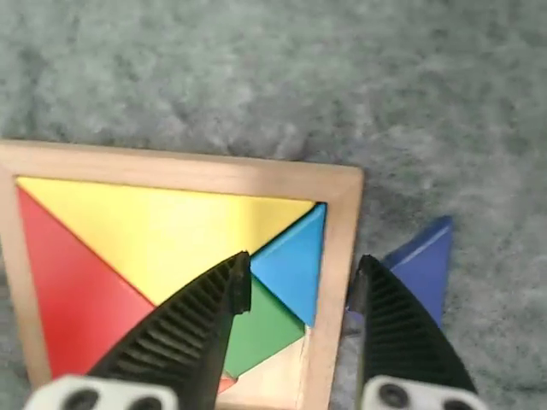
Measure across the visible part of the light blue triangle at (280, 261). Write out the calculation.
Real size ≈ 2.3 cm
Edge pixels: (252, 259), (319, 265)
Size in pixels = √((319 − 252)² + (265 − 259)²) = 67 px
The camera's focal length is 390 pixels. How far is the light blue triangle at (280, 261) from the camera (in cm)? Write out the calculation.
Distance from the camera = focal length × real size ÷ size in pixels = 390 × 2.3 ÷ 67 = 13.4 cm
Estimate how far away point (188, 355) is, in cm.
8.6
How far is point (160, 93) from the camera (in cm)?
12.8
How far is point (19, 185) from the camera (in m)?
0.13
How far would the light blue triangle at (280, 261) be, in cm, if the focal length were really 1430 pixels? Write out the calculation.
Distance from the camera = focal length × real size ÷ size in pixels = 1430 × 2.3 ÷ 67 = 49.1 cm
